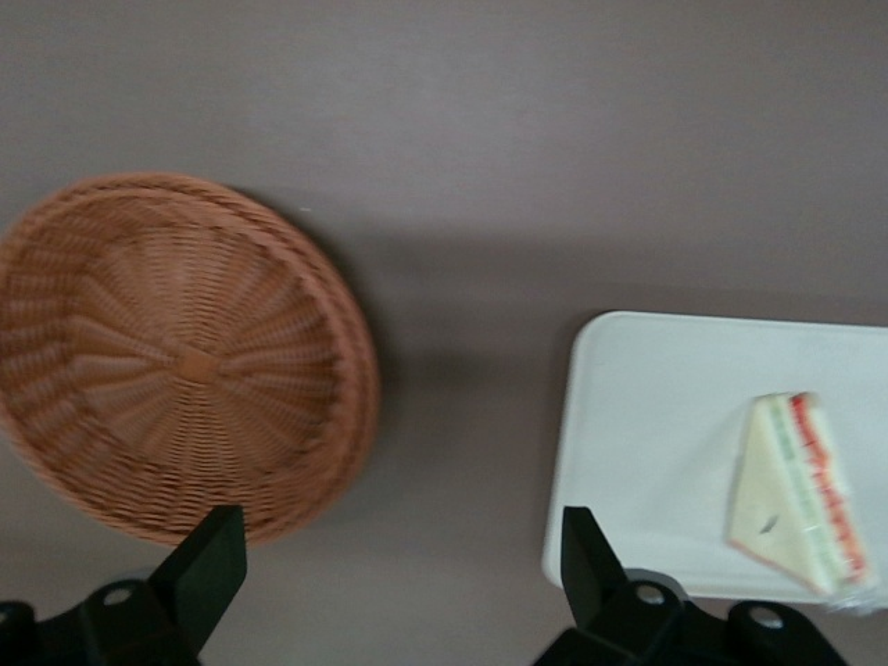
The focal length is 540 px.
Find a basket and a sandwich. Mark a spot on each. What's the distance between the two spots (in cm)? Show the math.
Basket: at (181, 354), depth: about 42.8 cm
Sandwich: at (799, 484), depth: about 40.7 cm
Difference in the image plane: about 49.1 cm
Depth difference = 42.8 - 40.7 = 2.1 cm
Straight-line distance = sqrt(difference in the image plane^2 + depth difference^2) = sqrt(49.1^2 + 2.1^2) = 49.1 cm
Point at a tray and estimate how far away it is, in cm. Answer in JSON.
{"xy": [652, 415], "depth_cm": 45.2}
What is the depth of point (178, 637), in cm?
8.6
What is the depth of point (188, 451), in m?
0.46
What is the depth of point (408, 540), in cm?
49.4
